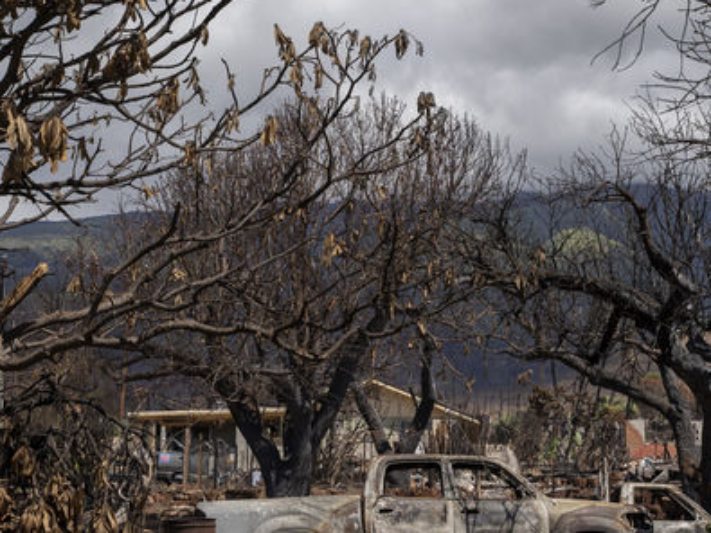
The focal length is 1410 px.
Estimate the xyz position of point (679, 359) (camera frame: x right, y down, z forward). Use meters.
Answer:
(4.15, 1.19, 17.97)

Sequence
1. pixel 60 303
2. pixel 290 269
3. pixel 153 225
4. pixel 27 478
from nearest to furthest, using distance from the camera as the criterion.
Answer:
pixel 27 478 → pixel 290 269 → pixel 153 225 → pixel 60 303

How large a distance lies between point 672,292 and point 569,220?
1713cm

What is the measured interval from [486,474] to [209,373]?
617cm

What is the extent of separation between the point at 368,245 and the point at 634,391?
946 cm

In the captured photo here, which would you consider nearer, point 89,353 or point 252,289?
point 252,289

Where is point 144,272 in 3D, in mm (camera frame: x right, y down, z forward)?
(-2073, 63, 13908)

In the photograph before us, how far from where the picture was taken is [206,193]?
95.6ft

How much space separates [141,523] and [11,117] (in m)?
5.66

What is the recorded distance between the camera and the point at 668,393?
85.2 feet

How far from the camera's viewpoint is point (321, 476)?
38.6m

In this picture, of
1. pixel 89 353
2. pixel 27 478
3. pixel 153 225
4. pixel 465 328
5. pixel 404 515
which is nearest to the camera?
pixel 27 478

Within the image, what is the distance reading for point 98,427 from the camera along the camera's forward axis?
13.3 metres

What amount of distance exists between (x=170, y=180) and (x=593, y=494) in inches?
494

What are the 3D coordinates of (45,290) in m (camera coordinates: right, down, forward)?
(-11.48, 0.91, 52.41)

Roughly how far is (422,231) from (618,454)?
2699cm

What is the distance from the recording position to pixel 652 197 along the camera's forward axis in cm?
2723

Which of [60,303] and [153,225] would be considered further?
[60,303]

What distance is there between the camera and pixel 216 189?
28443 mm

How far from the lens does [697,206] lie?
28.1 metres

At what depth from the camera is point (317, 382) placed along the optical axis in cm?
2978

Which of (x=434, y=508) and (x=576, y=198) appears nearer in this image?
(x=434, y=508)

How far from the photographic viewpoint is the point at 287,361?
27.5m
